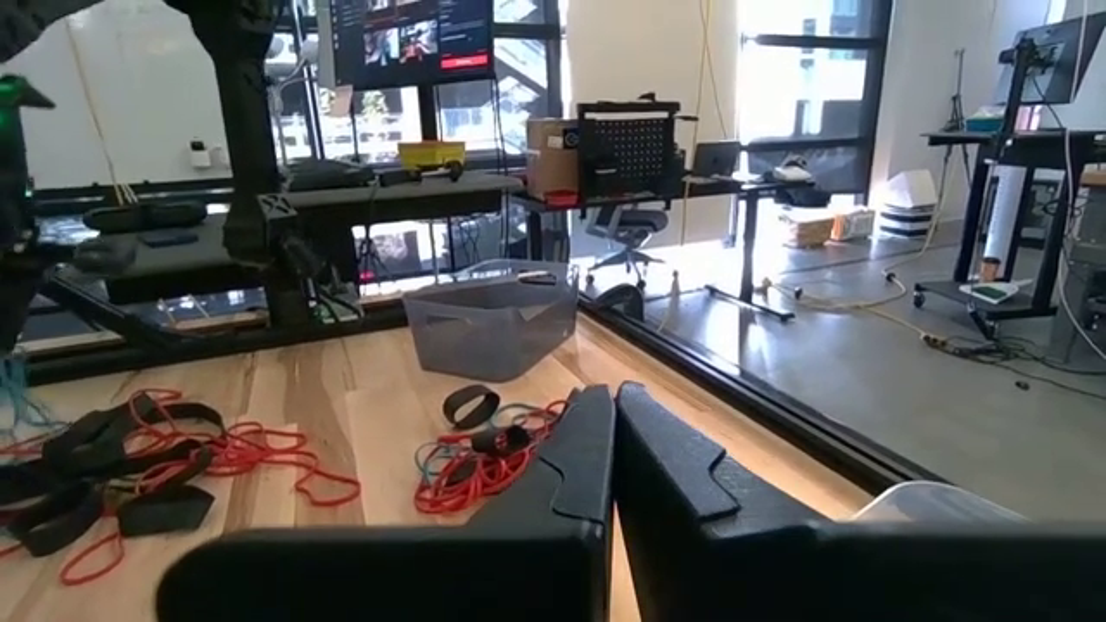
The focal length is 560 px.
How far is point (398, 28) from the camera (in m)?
1.226
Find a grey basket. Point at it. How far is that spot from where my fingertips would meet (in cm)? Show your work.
Where the fingertips would meet: pixel (618, 409), depth ≈ 10.9 cm
Grey basket: pixel (489, 320), depth ≈ 54.8 cm
Forward = object depth − fingertip depth = 54.8 − 10.9 = 43.9 cm
Right of the fingertips ≈ -8.3 cm
Down from the fingertips ≈ -1.2 cm
Total distance = √(forward² + right² + down²) = √(43.9² + (-8.3)² + (-1.2)²) = 44.7 cm
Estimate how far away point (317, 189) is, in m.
1.074
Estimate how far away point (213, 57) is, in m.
0.595
